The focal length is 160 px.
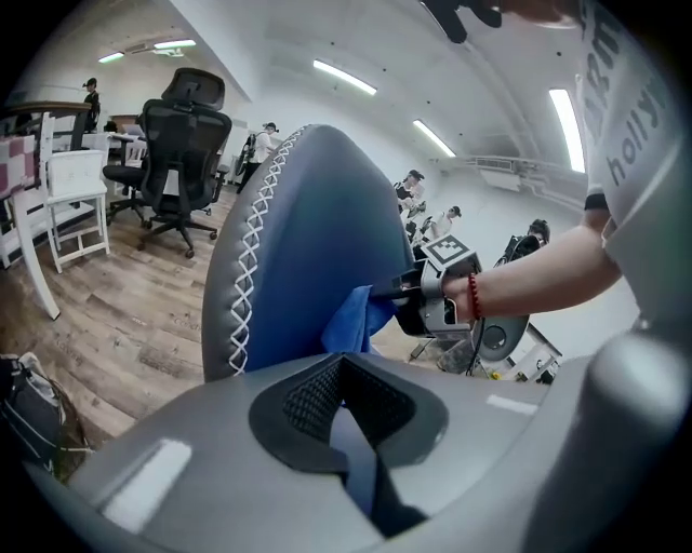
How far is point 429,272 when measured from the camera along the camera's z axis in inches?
9.04

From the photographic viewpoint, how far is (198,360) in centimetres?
50.8

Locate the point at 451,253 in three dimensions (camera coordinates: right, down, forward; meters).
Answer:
(0.174, -0.032, 0.230)

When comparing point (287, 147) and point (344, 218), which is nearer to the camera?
point (287, 147)

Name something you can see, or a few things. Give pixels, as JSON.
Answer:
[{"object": "stitched backrest", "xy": [314, 247]}, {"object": "black office chair", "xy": [185, 142]}, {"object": "white chair", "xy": [69, 188]}, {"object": "cloth", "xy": [356, 319]}]

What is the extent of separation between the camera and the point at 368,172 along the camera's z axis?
0.20 m

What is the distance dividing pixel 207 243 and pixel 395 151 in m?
4.79

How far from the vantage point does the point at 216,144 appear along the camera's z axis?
621 mm

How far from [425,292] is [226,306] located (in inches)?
9.28

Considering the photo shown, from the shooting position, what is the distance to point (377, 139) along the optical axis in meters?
3.52

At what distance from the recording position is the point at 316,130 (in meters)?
0.13

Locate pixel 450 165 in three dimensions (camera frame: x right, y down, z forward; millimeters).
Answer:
(3060, -3055, 3618)

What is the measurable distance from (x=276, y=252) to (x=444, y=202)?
539.1 centimetres

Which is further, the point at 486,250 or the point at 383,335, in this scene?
the point at 486,250

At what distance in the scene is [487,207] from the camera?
2.93m

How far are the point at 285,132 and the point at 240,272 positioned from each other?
4.69 m

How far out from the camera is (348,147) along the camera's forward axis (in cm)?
16.4

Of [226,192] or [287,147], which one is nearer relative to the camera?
[287,147]
